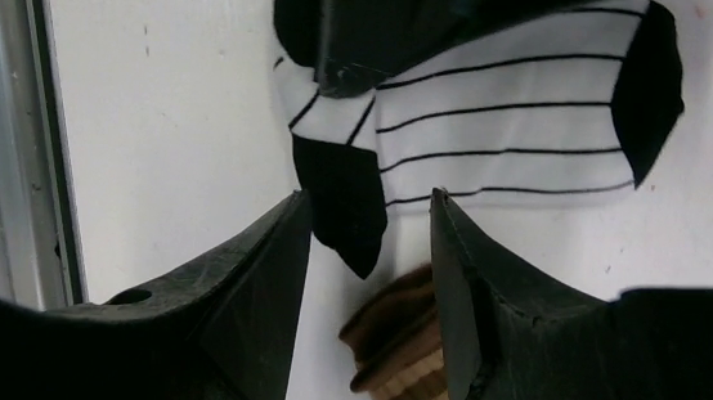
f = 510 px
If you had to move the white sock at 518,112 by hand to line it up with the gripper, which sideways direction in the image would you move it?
left
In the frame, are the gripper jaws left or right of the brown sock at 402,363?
left
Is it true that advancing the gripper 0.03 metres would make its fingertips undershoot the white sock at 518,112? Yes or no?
yes
